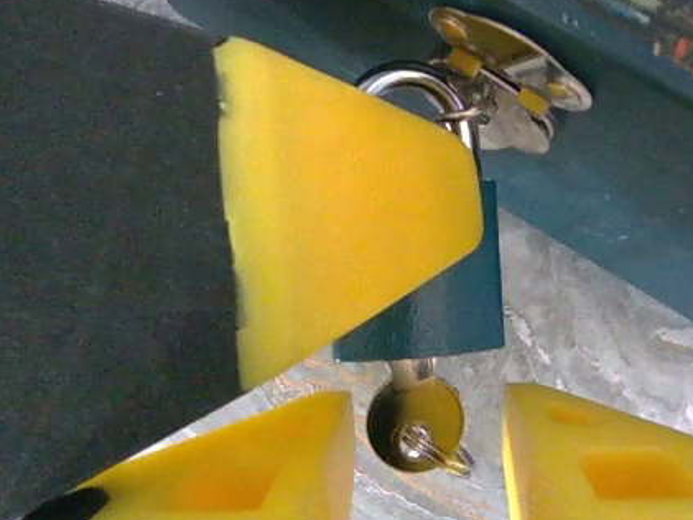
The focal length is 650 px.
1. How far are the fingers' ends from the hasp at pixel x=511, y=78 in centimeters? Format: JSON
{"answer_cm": 5.1}
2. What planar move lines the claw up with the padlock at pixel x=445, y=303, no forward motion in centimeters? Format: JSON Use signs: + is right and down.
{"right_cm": 0.2, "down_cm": -1.8}
